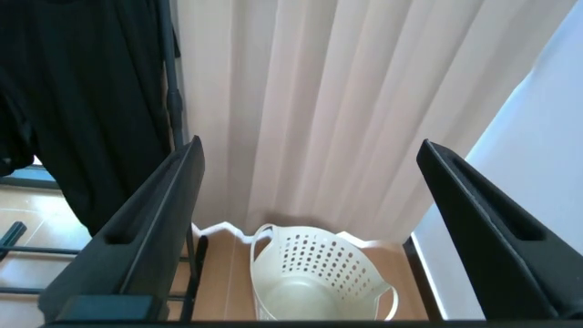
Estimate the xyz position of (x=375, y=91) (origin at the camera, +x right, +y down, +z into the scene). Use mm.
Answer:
(257, -220, 885)

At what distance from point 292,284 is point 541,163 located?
92.1 cm

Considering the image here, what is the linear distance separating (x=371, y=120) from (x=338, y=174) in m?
0.252

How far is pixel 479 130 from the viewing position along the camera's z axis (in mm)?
998

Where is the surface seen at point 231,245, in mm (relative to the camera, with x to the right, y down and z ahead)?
(-256, 355, 1291)

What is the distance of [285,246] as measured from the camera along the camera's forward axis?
110.4cm

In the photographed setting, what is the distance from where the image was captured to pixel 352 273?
1048 mm

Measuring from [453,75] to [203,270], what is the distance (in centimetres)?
112.7

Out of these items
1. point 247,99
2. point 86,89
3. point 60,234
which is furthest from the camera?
point 60,234

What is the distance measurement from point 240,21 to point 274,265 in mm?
831

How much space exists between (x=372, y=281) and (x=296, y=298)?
34.6cm

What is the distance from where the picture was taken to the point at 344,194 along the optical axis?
1186mm

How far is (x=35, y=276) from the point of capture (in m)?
1.034

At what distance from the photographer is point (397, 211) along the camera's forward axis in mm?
1283

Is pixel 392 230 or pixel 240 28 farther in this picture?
pixel 392 230

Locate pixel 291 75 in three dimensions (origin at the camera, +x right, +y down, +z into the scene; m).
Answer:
(0.005, -0.260, 0.857)

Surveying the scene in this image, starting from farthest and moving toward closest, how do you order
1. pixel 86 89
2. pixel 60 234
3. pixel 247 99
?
pixel 60 234, pixel 247 99, pixel 86 89

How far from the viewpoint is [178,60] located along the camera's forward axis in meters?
0.798

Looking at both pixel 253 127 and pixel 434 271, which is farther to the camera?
pixel 434 271

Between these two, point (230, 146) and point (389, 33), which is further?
point (230, 146)

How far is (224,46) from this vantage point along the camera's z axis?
0.793 meters

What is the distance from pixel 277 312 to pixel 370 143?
2.324 ft

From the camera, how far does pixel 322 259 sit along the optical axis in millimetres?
1144
